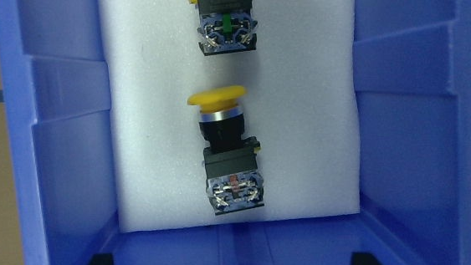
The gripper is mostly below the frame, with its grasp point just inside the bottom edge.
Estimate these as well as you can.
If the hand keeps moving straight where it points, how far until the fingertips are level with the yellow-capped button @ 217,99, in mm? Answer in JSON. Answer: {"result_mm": 91}
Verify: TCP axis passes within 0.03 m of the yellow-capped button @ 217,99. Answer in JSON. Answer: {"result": false}
